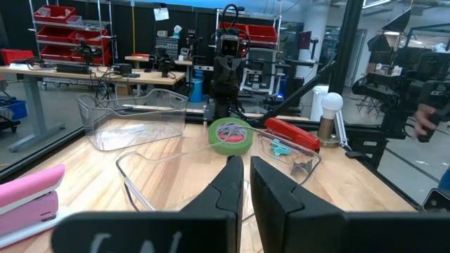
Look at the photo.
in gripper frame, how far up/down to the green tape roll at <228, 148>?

down 6.9 in

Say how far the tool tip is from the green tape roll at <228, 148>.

17.2 in

